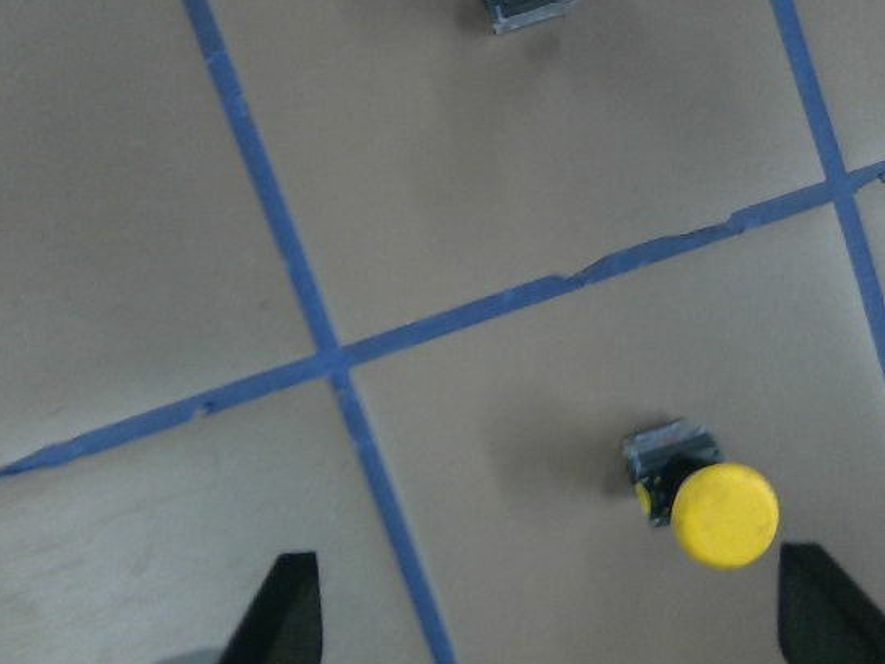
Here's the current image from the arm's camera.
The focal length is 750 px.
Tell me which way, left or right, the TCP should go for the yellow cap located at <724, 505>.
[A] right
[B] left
[A]
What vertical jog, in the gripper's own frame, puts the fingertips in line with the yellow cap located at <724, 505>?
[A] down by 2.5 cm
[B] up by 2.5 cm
[A]
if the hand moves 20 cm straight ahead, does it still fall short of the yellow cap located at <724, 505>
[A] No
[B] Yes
[A]
